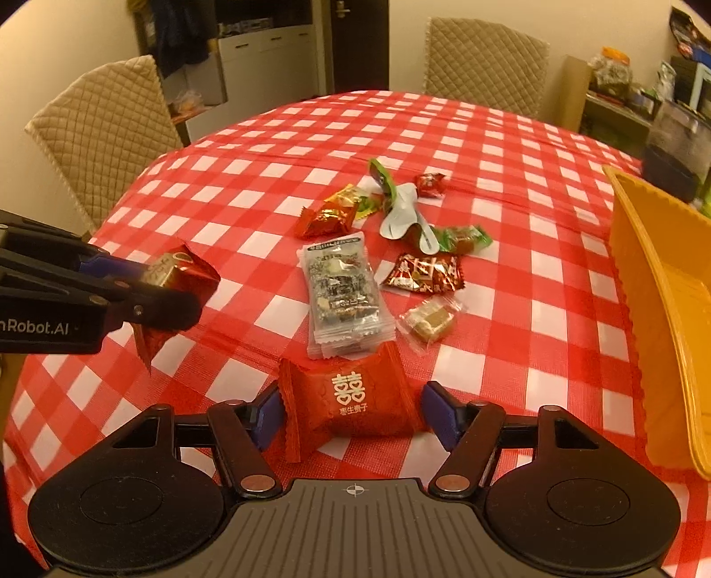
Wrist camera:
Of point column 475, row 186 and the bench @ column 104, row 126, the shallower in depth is point column 475, row 186.
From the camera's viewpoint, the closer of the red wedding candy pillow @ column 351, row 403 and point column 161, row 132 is the red wedding candy pillow @ column 351, row 403.
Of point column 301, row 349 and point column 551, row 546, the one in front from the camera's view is point column 551, row 546.
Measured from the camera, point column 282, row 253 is 9.5 in away.
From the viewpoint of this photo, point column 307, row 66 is 94.0 in away.
